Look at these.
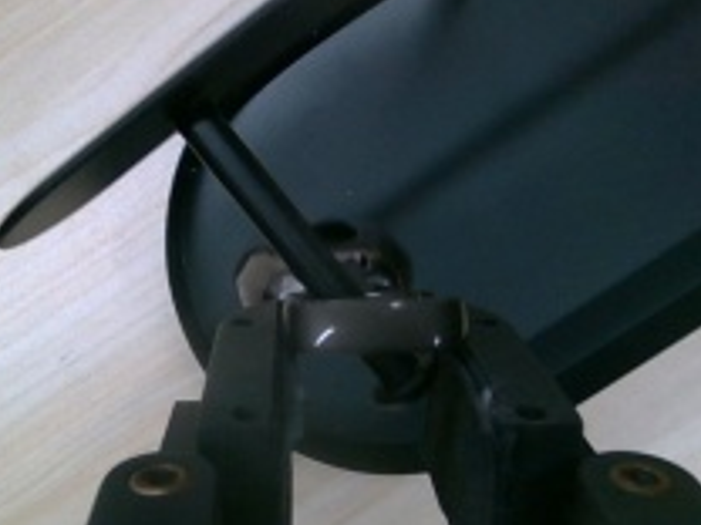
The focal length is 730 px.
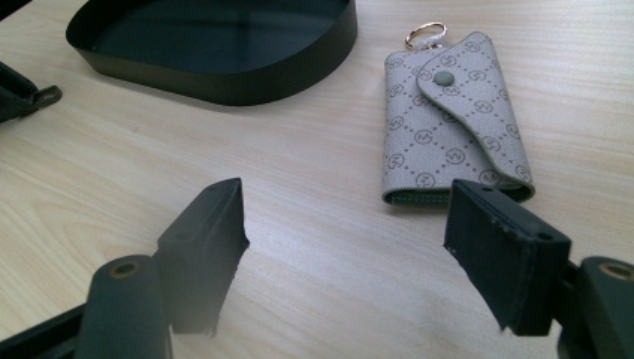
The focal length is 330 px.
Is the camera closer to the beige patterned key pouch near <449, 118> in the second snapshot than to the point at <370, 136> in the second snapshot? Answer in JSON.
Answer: {"estimate": true}
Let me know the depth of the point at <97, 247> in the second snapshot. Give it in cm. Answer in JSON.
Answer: {"estimate_cm": 19.1}
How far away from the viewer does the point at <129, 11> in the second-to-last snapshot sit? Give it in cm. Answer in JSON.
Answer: {"estimate_cm": 25.0}
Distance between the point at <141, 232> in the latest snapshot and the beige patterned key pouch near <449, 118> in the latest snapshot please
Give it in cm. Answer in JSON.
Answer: {"estimate_cm": 18.1}
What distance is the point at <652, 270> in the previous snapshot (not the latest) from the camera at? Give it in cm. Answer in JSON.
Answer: {"estimate_cm": 27.0}
